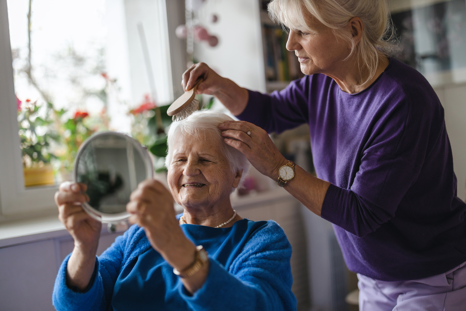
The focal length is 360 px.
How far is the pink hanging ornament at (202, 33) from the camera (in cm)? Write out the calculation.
Opposite edges: (199, 24), (199, 40)
True span ≈ 10.0 cm
Apparent span = 40 - 24 = 16 px
Depth = focal length * true span / apparent span = 360 * 10.0 / 16 = 225.0 cm
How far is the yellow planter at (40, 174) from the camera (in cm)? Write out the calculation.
Opposite edges: (24, 177), (53, 173)
True span ≈ 15.5 cm
Apparent span = sqrt((53 - 24)^2 + (177 - 173)^2) = 29 px
Depth = focal length * true span / apparent span = 360 * 15.5 / 29 = 192.4 cm
